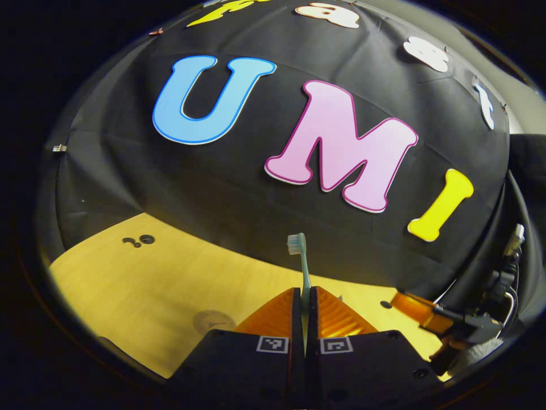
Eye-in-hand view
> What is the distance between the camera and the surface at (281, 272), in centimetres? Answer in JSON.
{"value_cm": 55.5}
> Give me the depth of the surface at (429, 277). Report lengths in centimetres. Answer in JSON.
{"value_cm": 50.9}
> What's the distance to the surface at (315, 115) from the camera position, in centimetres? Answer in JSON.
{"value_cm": 38.2}
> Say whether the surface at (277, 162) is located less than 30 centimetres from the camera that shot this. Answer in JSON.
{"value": false}
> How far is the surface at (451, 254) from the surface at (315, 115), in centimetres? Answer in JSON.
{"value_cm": 79.3}
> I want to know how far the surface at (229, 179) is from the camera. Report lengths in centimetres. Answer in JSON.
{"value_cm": 46.3}
